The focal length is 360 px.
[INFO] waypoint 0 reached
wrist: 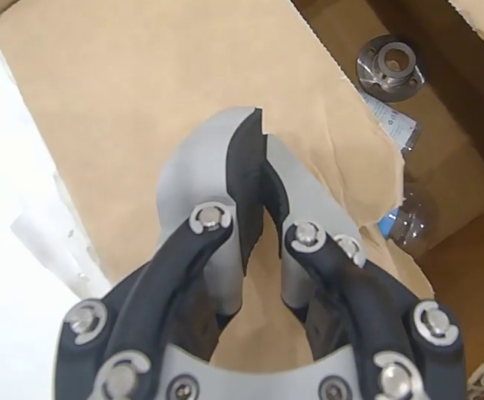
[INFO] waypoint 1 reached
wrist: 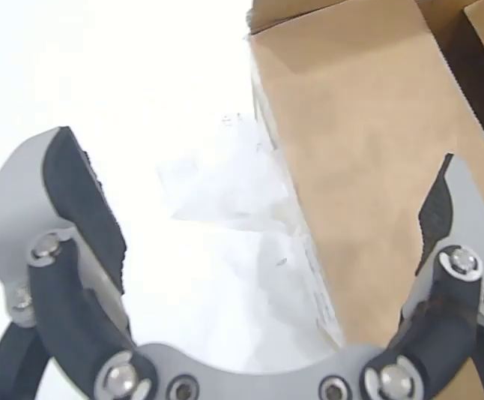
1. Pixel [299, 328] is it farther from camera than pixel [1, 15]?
no
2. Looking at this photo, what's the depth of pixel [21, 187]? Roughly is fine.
0.09 meters
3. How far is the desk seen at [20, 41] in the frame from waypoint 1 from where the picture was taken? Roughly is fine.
0.43 meters
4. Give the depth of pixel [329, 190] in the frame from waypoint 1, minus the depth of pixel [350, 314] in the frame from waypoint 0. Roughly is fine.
0.15 meters
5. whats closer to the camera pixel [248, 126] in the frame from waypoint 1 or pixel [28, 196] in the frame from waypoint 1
pixel [28, 196] in the frame from waypoint 1
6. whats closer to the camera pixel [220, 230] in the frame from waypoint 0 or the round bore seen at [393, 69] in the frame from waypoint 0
pixel [220, 230] in the frame from waypoint 0
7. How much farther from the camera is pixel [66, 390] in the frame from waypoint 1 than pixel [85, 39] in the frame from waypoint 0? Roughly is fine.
0.23 meters
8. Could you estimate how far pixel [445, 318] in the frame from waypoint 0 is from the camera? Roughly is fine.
0.08 meters
